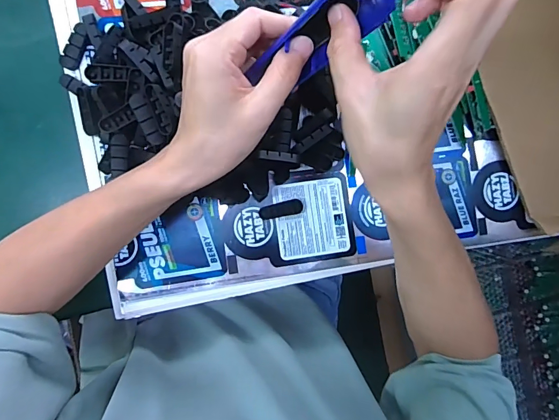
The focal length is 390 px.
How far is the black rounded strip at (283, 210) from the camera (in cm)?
43.3
